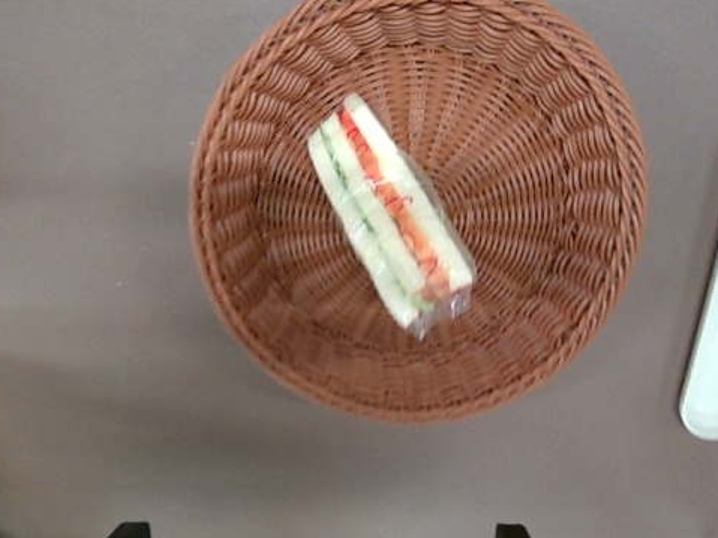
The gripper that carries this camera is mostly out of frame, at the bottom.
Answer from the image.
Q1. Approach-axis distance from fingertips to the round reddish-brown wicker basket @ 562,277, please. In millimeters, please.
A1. Along the gripper's pointing direction, the round reddish-brown wicker basket @ 562,277 lies ahead of the fingertips by 270 millimeters.

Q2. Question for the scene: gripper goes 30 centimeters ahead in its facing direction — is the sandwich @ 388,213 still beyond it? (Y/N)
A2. N

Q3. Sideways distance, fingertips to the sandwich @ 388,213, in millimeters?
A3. To line the gripper up with the sandwich @ 388,213, it needs to move 23 millimeters right.

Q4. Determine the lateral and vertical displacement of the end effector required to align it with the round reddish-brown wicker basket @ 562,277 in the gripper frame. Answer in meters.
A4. Aligning the claw with the round reddish-brown wicker basket @ 562,277 in the tool frame takes 0.153 meters right and 0.057 meters up.

